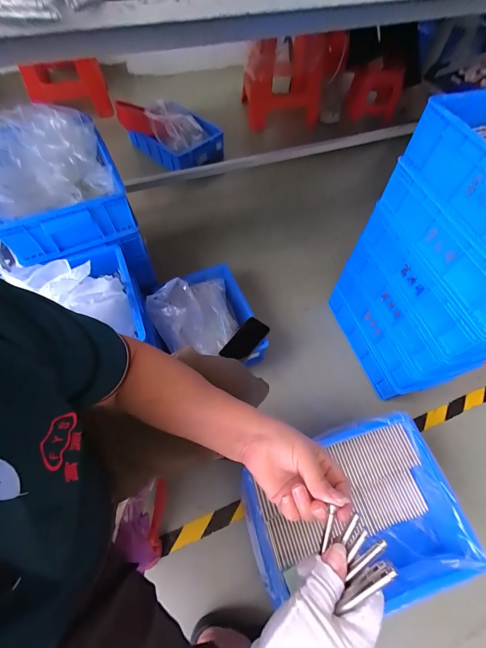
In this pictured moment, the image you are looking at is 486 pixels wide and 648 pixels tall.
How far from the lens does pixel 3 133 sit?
70.6 cm

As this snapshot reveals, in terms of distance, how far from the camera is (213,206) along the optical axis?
126.5 cm

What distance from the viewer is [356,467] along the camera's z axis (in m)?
0.61

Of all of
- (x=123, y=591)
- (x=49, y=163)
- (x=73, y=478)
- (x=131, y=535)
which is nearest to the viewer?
(x=73, y=478)

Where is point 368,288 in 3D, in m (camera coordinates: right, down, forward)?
(0.365, -0.100, 0.818)

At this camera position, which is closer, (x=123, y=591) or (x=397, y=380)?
(x=123, y=591)

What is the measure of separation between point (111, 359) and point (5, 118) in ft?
2.62

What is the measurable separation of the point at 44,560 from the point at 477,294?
2.276 feet

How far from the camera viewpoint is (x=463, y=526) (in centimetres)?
51.4

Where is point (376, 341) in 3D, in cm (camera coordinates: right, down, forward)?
(40.2, 5.5, 83.7)

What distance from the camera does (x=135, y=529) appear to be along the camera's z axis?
19.34 inches

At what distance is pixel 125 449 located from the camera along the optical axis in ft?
1.25

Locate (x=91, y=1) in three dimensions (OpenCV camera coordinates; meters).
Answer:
(-0.150, -0.319, 0.298)

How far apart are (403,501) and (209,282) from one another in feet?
2.56

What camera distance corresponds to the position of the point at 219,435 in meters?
0.32

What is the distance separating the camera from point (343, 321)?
95.0cm

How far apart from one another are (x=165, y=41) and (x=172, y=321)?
19.81 inches

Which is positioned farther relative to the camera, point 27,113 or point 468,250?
point 27,113

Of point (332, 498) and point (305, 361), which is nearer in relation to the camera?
point (332, 498)

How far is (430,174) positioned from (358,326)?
0.45m

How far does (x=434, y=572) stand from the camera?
1.636 ft

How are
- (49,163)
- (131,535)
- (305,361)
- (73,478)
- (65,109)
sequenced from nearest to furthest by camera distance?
(73,478) < (131,535) < (49,163) < (65,109) < (305,361)

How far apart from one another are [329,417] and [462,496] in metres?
0.43
